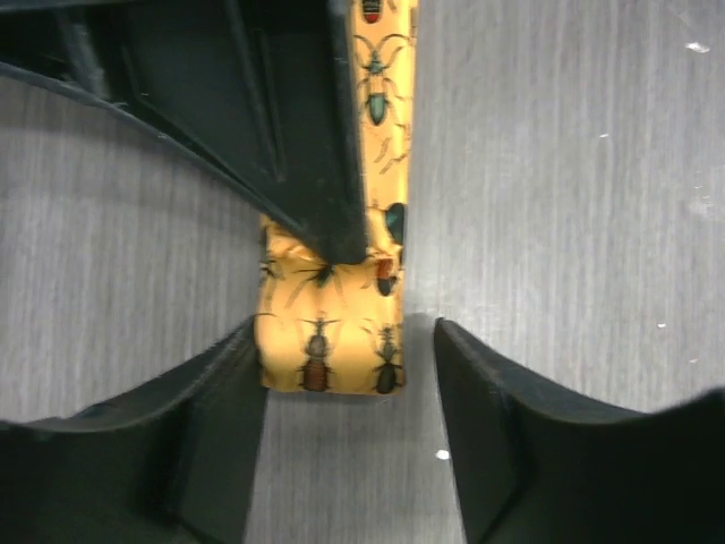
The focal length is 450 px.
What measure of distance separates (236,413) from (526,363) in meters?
0.11

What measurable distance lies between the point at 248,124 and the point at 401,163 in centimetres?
4.6

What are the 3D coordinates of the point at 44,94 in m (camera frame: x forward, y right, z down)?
(0.151, -0.110, -0.062)

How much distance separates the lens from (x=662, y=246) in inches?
6.77

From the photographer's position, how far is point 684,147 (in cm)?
17.4

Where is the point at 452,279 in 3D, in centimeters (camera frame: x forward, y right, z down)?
(16.3, 3.2, 0.2)

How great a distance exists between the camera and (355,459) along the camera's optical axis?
0.16 metres

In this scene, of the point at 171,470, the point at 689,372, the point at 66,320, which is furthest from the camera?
the point at 689,372

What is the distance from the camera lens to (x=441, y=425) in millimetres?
160

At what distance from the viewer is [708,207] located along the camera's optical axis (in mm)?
174

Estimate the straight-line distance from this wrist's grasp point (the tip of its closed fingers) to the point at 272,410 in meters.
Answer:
0.04

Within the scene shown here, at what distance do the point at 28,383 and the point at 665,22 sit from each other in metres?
0.27

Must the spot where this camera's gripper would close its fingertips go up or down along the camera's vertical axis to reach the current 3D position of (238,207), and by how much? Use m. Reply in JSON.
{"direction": "up", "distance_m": 0.042}

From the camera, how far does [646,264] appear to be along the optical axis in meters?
0.17

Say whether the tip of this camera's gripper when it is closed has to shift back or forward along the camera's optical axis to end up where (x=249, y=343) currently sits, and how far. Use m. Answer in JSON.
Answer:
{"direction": "back", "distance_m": 0.030}

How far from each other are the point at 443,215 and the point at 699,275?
10.5cm

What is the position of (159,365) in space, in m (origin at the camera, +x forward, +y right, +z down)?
(0.152, -0.070, 0.031)

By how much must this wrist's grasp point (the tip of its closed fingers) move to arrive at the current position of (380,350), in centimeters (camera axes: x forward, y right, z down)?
(-2.1, 0.8, 0.4)

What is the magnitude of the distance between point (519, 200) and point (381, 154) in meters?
0.06

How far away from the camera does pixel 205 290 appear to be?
0.15 m

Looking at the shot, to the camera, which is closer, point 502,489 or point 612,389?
point 502,489

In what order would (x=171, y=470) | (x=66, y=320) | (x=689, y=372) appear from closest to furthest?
(x=171, y=470) → (x=66, y=320) → (x=689, y=372)

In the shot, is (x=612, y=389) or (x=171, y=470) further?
(x=612, y=389)

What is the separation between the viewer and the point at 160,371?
0.15m

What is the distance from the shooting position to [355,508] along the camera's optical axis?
157 millimetres

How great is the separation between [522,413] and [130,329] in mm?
132
